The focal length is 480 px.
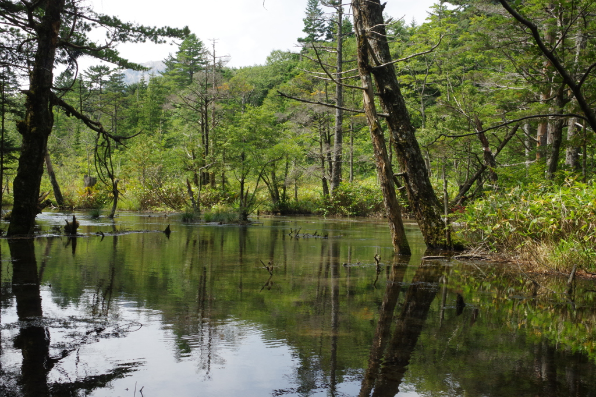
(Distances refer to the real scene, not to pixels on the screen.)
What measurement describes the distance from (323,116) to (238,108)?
462 inches

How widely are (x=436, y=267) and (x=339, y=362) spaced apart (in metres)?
4.82

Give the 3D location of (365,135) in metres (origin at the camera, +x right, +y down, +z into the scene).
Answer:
(4.92, -4.62, 35.47)

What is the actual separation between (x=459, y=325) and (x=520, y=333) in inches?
18.6

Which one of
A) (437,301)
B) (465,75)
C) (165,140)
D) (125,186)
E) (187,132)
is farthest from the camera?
(165,140)

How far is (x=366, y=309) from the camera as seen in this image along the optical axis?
4.68m

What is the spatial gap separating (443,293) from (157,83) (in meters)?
53.3

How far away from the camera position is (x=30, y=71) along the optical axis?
31.4 feet

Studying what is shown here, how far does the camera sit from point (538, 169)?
9.87m

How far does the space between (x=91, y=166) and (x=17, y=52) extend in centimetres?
2863

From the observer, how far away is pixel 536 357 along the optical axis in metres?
3.38

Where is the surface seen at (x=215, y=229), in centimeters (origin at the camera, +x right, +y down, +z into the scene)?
(-258, 95, 1504)

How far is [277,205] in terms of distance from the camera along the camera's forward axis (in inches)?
989

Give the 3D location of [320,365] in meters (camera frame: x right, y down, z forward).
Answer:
(0.15, 1.09, 3.16)

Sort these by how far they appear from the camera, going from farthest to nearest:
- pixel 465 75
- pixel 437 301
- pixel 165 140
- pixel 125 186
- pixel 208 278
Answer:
1. pixel 165 140
2. pixel 125 186
3. pixel 465 75
4. pixel 208 278
5. pixel 437 301

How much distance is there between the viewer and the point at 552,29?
10.6 m

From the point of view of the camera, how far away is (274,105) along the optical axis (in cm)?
4406

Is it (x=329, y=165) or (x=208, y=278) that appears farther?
(x=329, y=165)

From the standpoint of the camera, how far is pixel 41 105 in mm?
9383

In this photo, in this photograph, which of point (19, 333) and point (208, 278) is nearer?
point (19, 333)

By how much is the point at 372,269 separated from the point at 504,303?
2.39 m

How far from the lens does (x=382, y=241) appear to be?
1191 cm

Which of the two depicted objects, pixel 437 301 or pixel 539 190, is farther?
pixel 539 190
